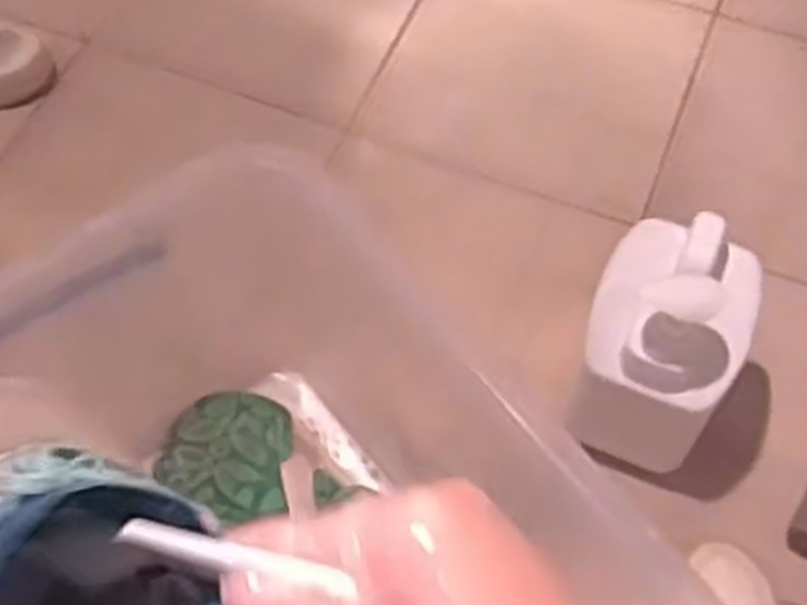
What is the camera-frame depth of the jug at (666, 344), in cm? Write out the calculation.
Edge pixels: (709, 212), (625, 465)
True size parallel to the image plane: about 20.6 cm
Size in the image = sqrt((709 - 625)^2 + (465 - 212)^2) = 267 px
Focal length: about 1130 px
Distance = focal length * true size / size in the image = 1130 * 20.6 / 267 = 87.2 cm
